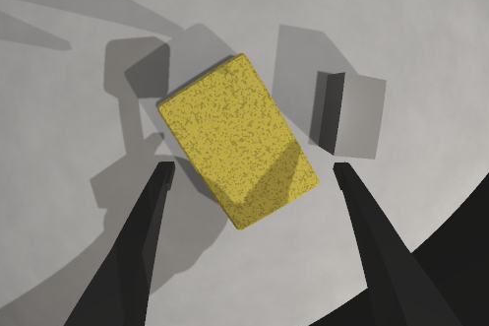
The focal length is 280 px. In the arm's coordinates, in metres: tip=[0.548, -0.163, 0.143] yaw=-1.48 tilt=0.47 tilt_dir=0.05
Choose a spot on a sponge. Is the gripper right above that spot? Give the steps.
Sponge: at (238, 142)
Going straight down, the gripper lands at: (249, 147)
Error right in the picture ≈ -0.007 m
Error up in the picture ≈ 0.003 m
Picture right, in the arm's axes = (cos(yaw), sin(yaw)) = (cos(-1.48), sin(-1.48)) = (0.091, -0.996)
Picture up, in the arm's axes = (-sin(yaw), cos(yaw)) = (0.996, 0.091)
Move = error right · picture right + error up · picture up = -0.007 · (0.091, -0.996) + 0.003 · (0.996, 0.091) = (0.002, 0.007) m
New position = tip + move = (0.548, -0.163) + (0.002, 0.007) = (0.550, -0.156) m
Length of the move = √(0.002² + 0.007²) = 0.007 m
Lined up (within 0.02 m)? 0.007 < 0.02, so yes
